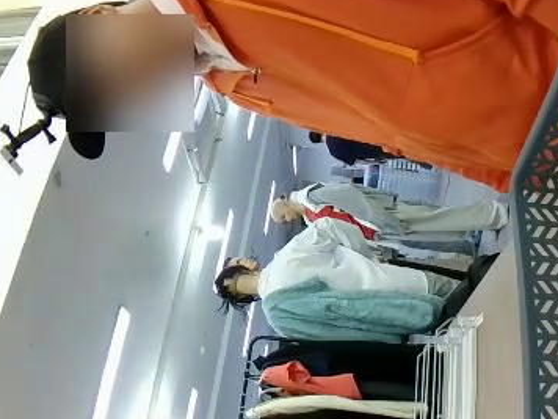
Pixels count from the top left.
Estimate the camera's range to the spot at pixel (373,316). Approximately 1.890 m.
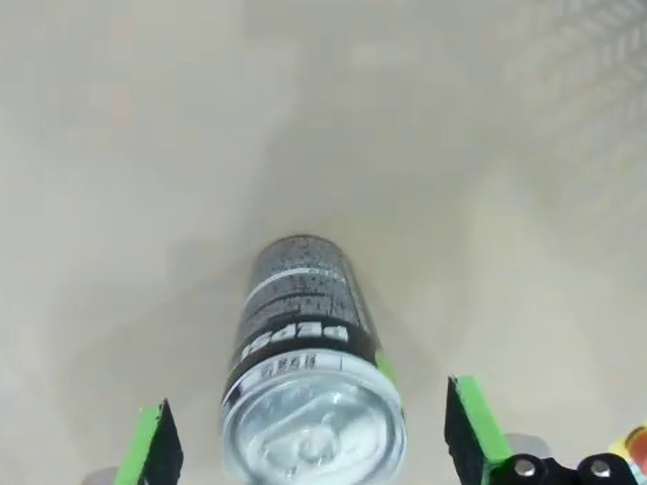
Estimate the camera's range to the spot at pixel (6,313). Approximately 0.255 m.
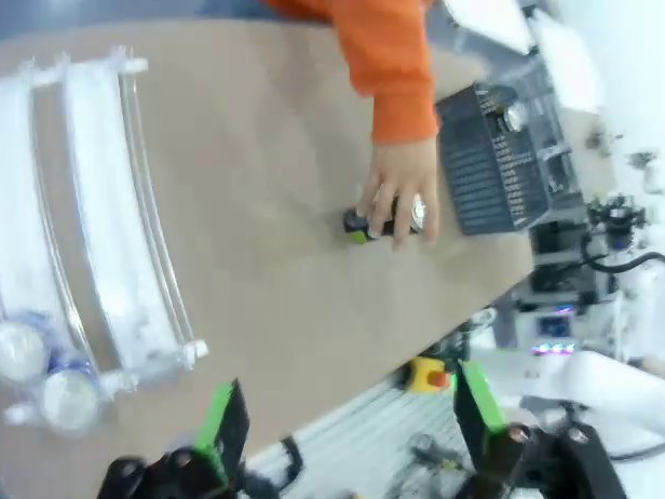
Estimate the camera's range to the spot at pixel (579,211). Approximately 2.236 m.
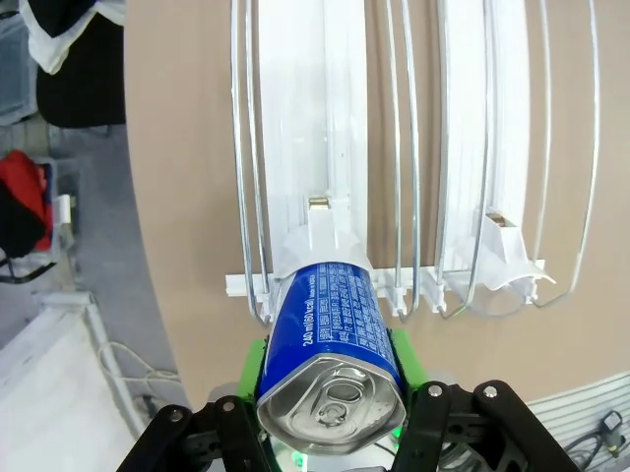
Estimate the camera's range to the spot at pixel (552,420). Approximately 0.499 m.
